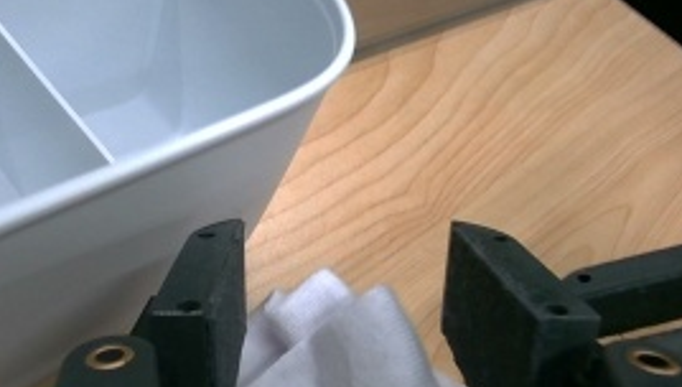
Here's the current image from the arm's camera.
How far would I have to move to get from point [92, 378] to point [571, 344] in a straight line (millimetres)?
64
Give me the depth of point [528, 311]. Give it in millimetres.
80
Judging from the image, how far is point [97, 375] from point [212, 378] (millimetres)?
18
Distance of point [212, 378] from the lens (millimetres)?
77
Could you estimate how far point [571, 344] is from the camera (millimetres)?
78
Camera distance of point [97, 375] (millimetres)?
64
